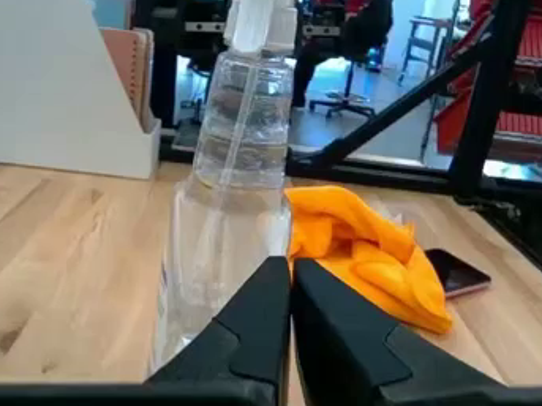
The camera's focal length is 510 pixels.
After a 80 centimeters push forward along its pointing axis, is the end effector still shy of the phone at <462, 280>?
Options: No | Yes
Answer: No
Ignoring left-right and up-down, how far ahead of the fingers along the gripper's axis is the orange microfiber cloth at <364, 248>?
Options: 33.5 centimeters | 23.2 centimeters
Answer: 33.5 centimeters
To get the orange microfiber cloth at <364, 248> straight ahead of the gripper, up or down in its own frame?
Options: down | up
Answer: down
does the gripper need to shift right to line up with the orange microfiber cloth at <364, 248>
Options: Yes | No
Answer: Yes
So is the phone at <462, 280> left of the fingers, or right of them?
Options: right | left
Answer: right
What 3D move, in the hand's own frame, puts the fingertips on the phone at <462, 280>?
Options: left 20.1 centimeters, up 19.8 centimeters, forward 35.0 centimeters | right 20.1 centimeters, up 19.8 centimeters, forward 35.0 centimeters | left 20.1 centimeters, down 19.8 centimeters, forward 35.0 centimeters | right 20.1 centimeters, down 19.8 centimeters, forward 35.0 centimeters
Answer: right 20.1 centimeters, down 19.8 centimeters, forward 35.0 centimeters
